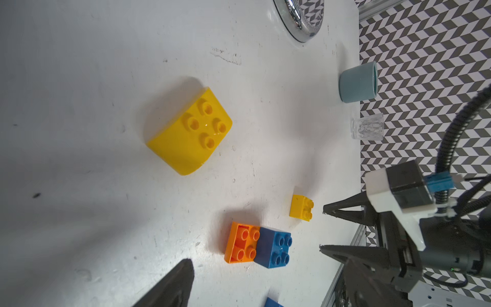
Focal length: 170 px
<question>Looking at this photo, which side of the blue connector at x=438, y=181 holds the orange brick at x=244, y=233, right or left?</question>
<answer>left</answer>
<question>With the camera held level facing south, which way from centre lies the blue connector, east or west?</question>
<answer>west</answer>
